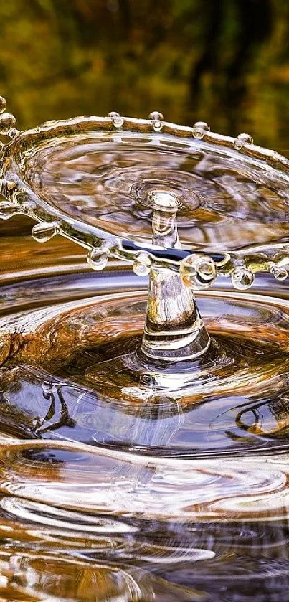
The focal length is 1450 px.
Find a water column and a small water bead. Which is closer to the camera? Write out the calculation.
Water column: at (170, 295), depth ≈ 18.5 cm
Small water bead: at (198, 271), depth ≈ 15.7 cm
Depths: 15.7 < 18.5
Answer: small water bead
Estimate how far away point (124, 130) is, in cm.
19.9
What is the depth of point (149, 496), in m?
0.155
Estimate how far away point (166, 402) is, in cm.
17.6
